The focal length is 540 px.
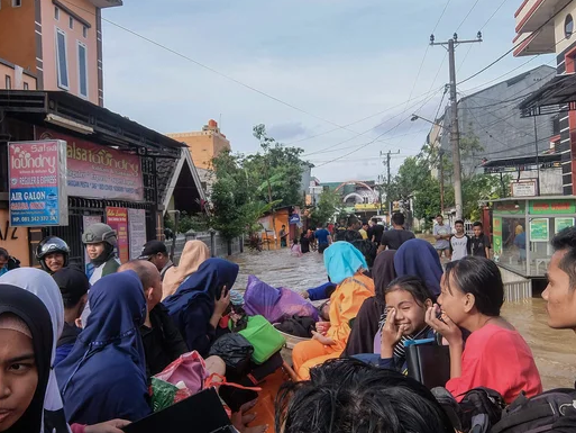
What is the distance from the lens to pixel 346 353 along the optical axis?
145 inches

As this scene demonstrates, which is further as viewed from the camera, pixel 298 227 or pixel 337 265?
pixel 298 227

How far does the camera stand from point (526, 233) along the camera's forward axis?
11.8 m

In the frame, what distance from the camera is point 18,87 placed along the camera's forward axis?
32.8 feet

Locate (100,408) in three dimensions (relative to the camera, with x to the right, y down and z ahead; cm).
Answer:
(-75, 77, 208)

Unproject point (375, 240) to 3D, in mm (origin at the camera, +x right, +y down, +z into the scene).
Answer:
(1786, 487, 11108)

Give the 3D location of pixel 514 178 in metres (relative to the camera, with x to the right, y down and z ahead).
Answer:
(13.21, -2.22, 32.17)

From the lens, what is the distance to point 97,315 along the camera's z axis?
7.47 feet

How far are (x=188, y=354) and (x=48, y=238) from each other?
2917mm

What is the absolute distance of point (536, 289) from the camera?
11.8 m

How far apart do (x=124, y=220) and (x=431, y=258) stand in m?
8.57

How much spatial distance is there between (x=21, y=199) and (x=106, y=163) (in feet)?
11.1

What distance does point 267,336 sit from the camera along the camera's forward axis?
11.1 feet

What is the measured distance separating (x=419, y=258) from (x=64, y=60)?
418 inches

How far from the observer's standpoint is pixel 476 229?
13.0 metres

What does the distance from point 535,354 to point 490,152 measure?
34.3 m

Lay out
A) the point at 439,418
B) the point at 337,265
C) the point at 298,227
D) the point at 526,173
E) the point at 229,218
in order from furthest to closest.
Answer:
the point at 298,227 > the point at 526,173 > the point at 229,218 > the point at 337,265 > the point at 439,418

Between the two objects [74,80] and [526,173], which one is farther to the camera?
[526,173]

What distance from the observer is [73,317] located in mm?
2898

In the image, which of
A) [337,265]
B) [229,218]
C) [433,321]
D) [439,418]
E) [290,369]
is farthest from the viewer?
[229,218]

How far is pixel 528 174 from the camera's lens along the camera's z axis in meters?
31.4

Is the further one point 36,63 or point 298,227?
point 298,227

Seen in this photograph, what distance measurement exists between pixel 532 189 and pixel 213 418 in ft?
50.6
